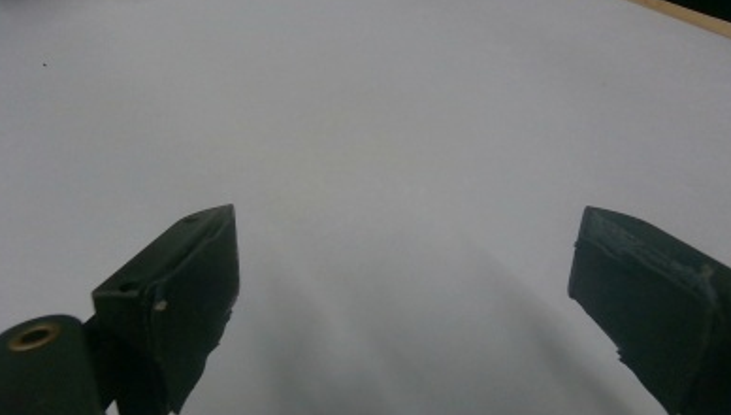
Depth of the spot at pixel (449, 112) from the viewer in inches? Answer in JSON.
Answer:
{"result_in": 9.6}
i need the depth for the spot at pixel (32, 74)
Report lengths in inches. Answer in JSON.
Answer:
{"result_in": 9.7}
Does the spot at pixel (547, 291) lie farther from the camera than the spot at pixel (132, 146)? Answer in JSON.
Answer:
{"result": false}
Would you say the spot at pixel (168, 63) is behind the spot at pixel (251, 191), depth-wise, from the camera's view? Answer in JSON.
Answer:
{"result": true}
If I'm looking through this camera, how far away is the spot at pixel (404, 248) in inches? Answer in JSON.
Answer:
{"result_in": 6.9}
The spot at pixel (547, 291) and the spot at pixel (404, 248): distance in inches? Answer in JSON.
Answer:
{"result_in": 2.4}
